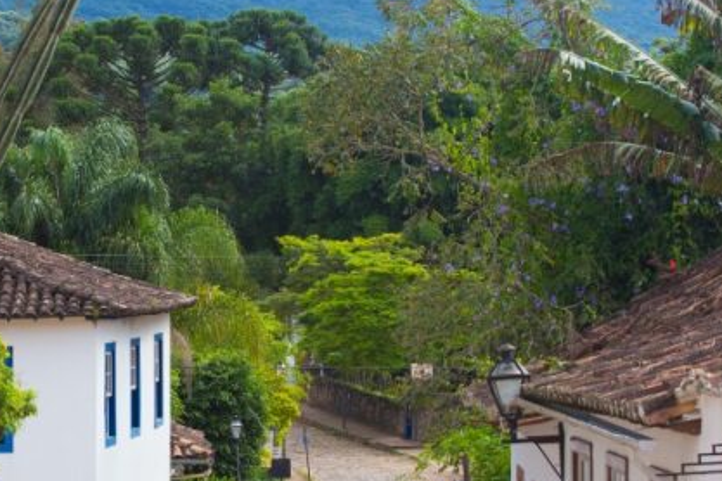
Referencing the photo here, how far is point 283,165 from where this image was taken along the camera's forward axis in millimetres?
73038

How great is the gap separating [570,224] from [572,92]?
1.42 metres

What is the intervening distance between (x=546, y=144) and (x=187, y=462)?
2336 cm

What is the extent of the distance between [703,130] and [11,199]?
27352 mm

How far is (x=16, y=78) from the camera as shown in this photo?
18.7 m

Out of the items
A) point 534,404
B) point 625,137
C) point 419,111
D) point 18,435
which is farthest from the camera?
point 419,111

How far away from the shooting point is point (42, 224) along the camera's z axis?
143 ft

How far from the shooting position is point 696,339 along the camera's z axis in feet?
43.6

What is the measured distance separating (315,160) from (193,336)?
32.8ft

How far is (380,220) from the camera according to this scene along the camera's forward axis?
6974cm

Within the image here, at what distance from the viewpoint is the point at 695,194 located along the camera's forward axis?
19.6 meters

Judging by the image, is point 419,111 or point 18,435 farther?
point 419,111

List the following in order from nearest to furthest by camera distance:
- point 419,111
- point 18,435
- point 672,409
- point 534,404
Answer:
point 672,409 → point 534,404 → point 18,435 → point 419,111

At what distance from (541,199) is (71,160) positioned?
24.9 m

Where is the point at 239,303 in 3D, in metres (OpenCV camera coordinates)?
(-2.60, 1.36, 45.41)

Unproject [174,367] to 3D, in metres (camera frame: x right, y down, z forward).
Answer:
(-4.15, 2.83, 46.85)

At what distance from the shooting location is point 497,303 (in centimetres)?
2087

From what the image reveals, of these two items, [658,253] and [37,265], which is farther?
[37,265]

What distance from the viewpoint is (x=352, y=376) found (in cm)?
6820

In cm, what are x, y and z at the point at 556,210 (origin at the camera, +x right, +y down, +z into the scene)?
(183, -28, 2016)

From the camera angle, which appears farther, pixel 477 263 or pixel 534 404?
pixel 477 263

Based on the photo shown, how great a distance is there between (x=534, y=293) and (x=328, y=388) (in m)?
50.0

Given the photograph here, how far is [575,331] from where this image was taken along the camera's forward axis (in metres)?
20.4
